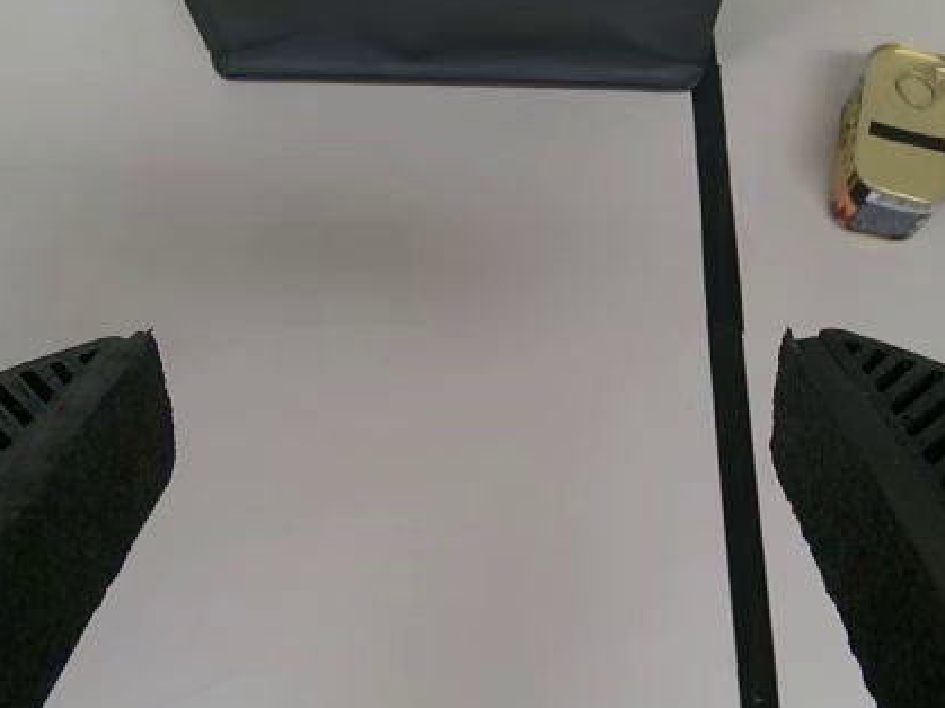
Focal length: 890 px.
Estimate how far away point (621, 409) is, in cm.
45.4
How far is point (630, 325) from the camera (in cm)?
47.3
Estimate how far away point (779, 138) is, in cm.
52.5
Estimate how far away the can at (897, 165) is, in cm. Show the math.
True size ≈ 10.9 cm
Edges: (892, 238), (907, 47)
Size in pixels = √((907 - 892)² + (238 - 47)²) = 192 px
Depth = focal length × true size / size in pixels = 890 × 10.9 / 192 = 50.5 cm
